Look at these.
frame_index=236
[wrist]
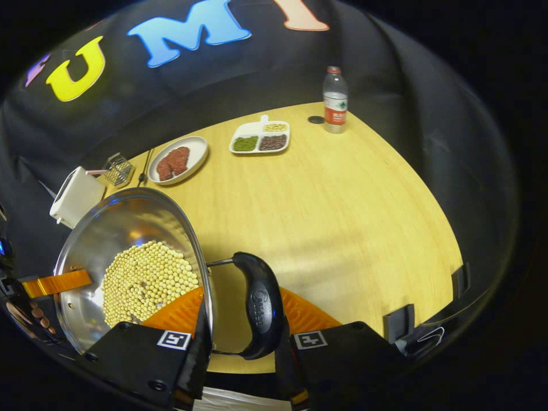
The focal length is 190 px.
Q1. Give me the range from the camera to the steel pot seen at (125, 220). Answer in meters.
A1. 0.178 metres

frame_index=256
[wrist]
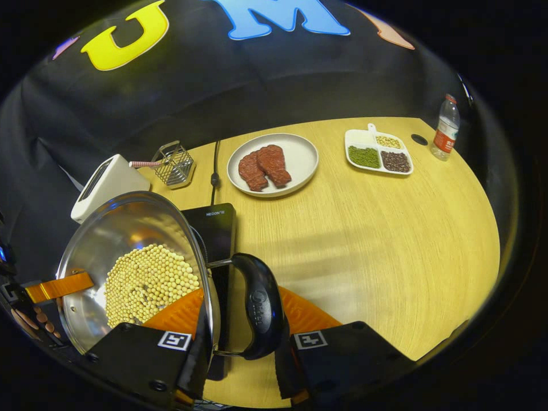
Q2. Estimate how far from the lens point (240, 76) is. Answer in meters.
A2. 0.378 metres

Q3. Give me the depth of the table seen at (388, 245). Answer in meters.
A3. 0.253 metres

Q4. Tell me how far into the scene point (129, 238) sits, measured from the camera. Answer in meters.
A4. 0.189 metres

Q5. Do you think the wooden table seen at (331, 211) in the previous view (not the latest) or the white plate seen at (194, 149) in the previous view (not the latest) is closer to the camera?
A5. the wooden table

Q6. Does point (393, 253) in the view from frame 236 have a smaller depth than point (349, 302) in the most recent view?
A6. no

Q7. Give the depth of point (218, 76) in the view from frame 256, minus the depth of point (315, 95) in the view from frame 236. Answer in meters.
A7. -0.222 metres

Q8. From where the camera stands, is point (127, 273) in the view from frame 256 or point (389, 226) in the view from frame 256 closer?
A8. point (127, 273) in the view from frame 256

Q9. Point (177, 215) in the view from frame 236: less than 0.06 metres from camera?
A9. no

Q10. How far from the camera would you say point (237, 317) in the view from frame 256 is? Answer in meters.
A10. 0.218 metres

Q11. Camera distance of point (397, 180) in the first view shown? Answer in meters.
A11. 0.348 metres

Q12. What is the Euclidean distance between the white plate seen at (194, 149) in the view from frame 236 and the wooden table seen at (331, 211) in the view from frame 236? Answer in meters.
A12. 0.445 metres

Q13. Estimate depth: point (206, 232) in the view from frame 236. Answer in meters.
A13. 0.338 metres

